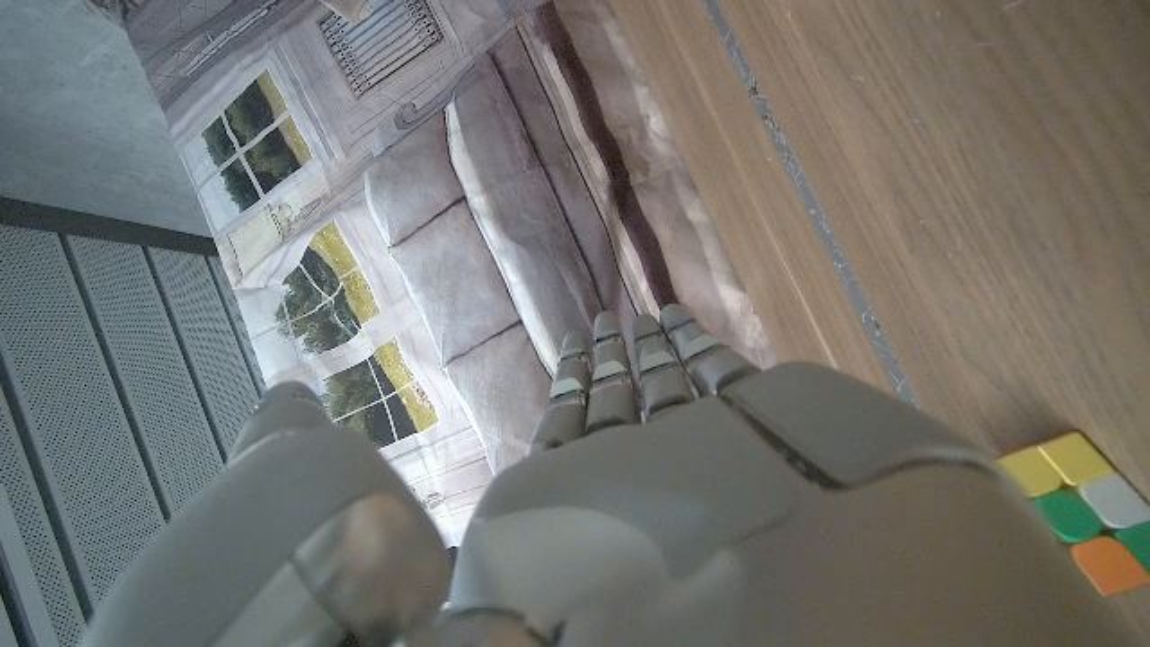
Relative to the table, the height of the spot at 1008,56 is 0.0 centimeters.
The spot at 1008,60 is 0.0 centimeters above the table.
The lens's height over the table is 16.9 centimeters.
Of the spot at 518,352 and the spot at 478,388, the spot at 478,388 is higher.
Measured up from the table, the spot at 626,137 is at 5.9 centimeters.
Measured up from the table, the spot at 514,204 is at 24.7 centimeters.
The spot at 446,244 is 36.3 centimeters above the table.
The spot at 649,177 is 5.3 centimeters above the table.
